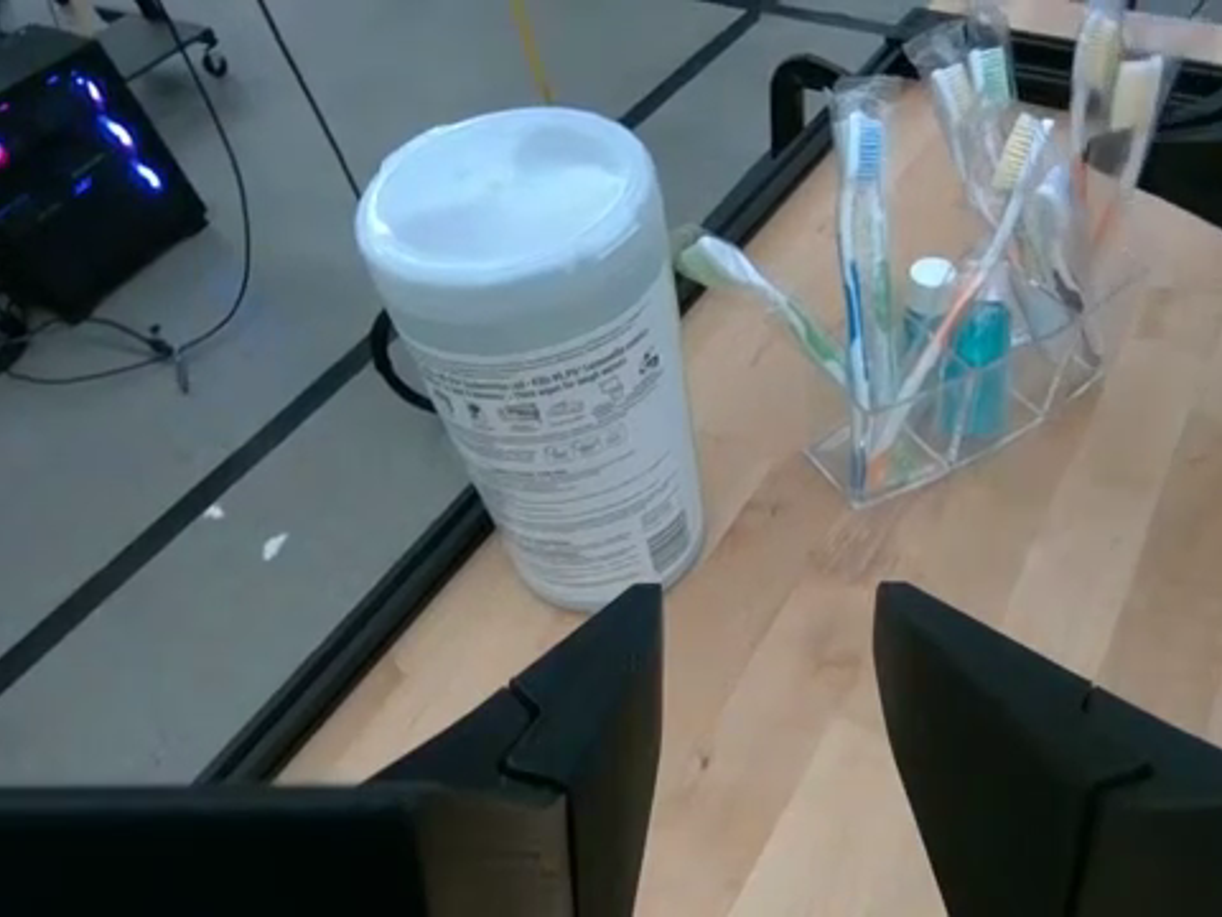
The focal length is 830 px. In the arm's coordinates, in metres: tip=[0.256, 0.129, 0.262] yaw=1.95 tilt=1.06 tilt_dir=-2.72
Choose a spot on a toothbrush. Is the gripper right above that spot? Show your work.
Toothbrush: pixel (1034, 138)
Spot straight below the gripper: below the image
Error right in the image ≈ 0.131 m
Error up in the image ≈ 0.281 m
Image right, in the arm's axes = (cos(yaw), sin(yaw)) = (cos(1.95), sin(1.95)) = (-0.370, 0.929)
Image up, in the arm's axes = (-sin(yaw), cos(yaw)) = (-0.929, -0.370)
Move = error right · image right + error up · image up = 0.131 · (-0.370, 0.929) + 0.281 · (-0.929, -0.370) = (-0.310, 0.018) m
Target = tip + move = (0.256, 0.129) + (-0.310, 0.018) = (-0.054, 0.147) m
Length of the move = √((-0.310)² + 0.018²) = 0.311 m
Lined up (within 0.02 m)? 0.311 ≥ 0.02, so no
